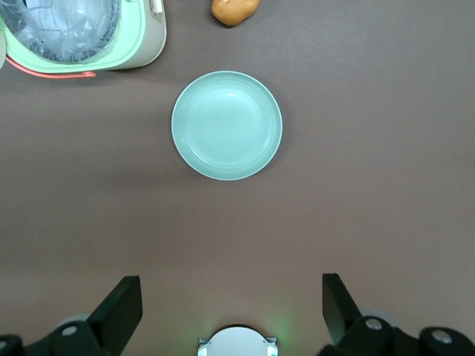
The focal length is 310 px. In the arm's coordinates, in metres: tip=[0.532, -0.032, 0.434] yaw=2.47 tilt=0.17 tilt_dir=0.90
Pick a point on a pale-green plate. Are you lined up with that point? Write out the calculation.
Pale-green plate: pixel (227, 125)
Where the gripper would land: (249, 125)
Error right in the image: about -0.041 m
Error up in the image: about 0.002 m
Image right, in the arm's axes = (cos(yaw), sin(yaw)) = (cos(2.47), sin(2.47)) = (-0.783, 0.622)
Image up, in the arm's axes = (-sin(yaw), cos(yaw)) = (-0.622, -0.783)
Move = error right * image right + error up * image up = -0.041 * (-0.783, 0.622) + 0.002 * (-0.622, -0.783) = (0.031, -0.027) m
Goal = tip + move = (0.532, -0.032) + (0.031, -0.027) = (0.563, -0.059) m
Distance to move = sqrt(0.031^2 + (-0.027)^2) = 0.041 m
Lined up (within 0.02 m)? 0.041 >= 0.02, so no
